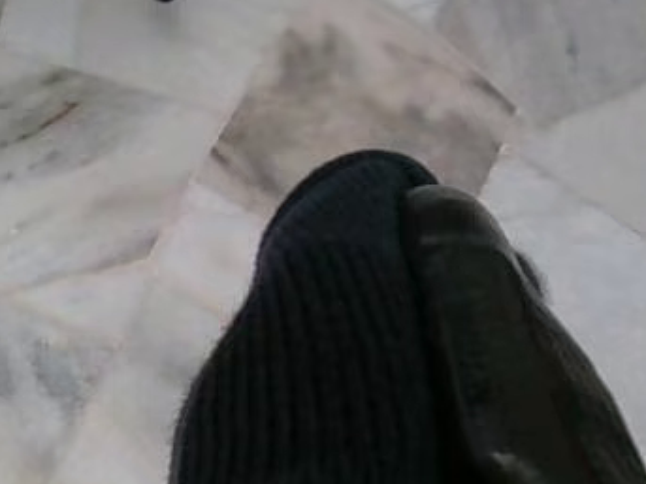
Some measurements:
Question: Depth reading at point 490,23?
Answer: Approximately 0.950 m.

Question: In this photo, does point 460,72 lie less than 0.6 m from the point the shot was taken from? Return a boolean.
Answer: False

Question: Point 168,189 — depth?
Answer: Approximately 0.856 m.

